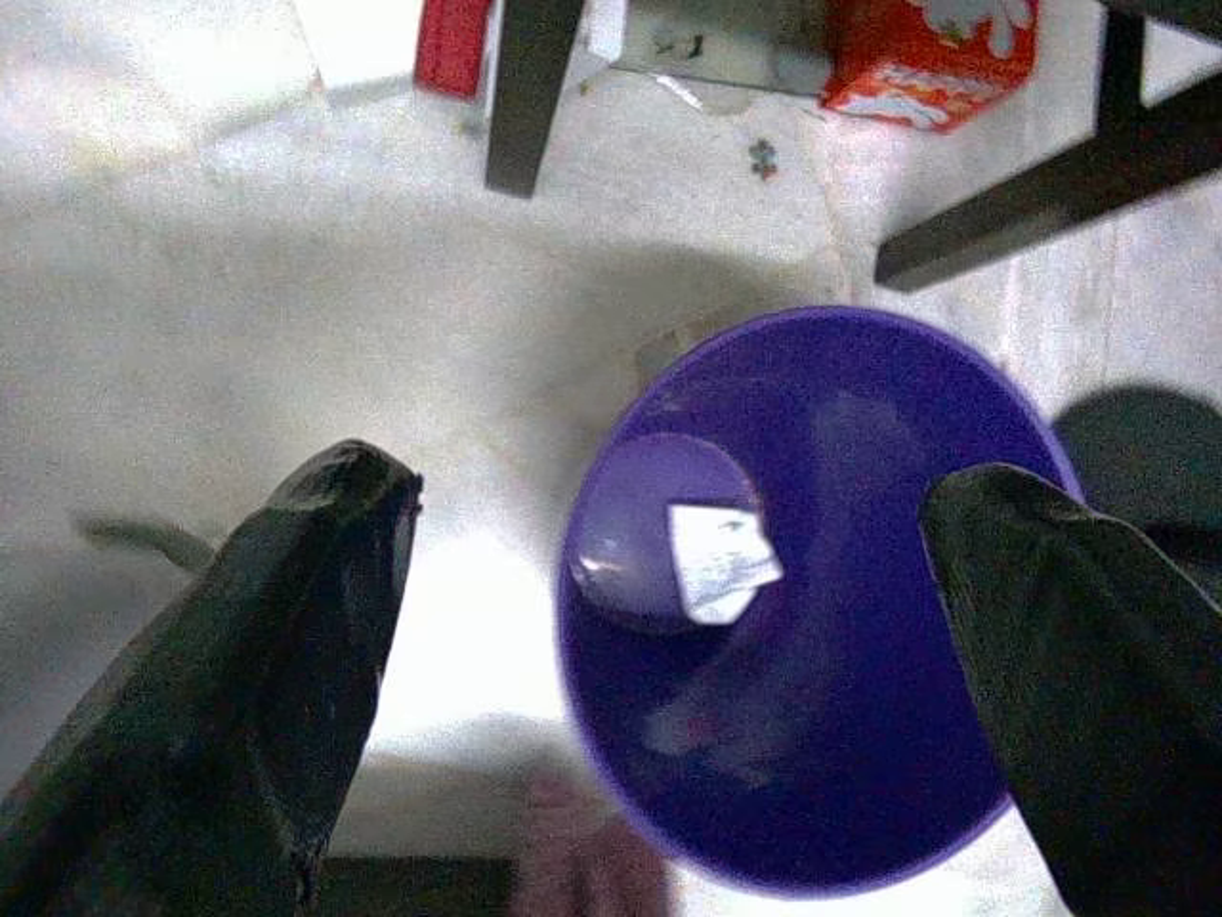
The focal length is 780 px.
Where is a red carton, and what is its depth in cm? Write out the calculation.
Location: (927, 48)
Opposite edges: (833, 65), (1035, 65)
Apparent size = 1035 - 833 = 202 px
True size: about 13.9 cm
Depth = focal length * true size / apparent size = 780 * 13.9 / 202 = 53.7 cm
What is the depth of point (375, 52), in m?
0.56
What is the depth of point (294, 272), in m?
0.57
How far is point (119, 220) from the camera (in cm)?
55.3
